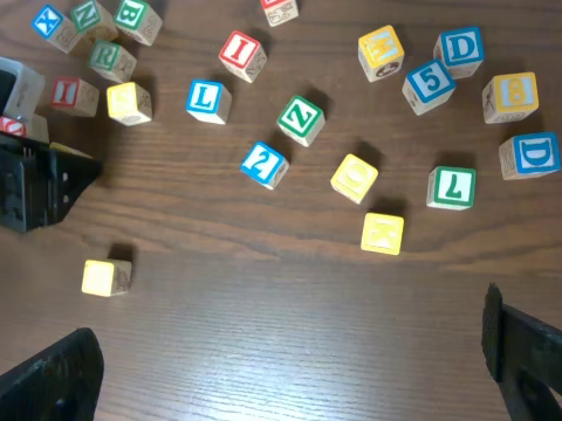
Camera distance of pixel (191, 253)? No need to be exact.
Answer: 37 cm.
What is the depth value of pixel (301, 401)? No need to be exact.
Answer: 34 cm.
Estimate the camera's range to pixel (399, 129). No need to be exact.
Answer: 34 cm.
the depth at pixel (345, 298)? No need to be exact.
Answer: 34 cm.
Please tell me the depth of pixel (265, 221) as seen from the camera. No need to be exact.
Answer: 36 cm.
